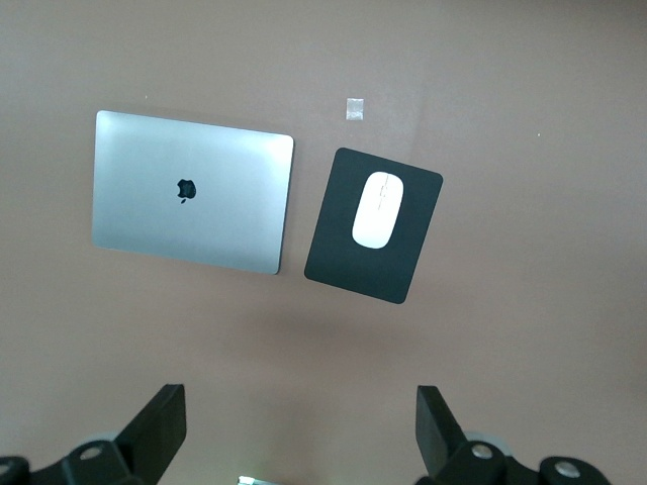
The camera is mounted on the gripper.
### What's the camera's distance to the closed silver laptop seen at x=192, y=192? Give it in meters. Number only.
0.587

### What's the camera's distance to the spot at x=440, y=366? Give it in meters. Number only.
0.619

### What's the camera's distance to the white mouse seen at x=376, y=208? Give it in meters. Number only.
0.585

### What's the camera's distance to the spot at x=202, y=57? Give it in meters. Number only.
0.567

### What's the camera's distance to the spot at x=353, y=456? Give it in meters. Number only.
0.657

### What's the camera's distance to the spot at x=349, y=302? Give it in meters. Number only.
0.613

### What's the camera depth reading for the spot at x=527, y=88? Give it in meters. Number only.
0.543

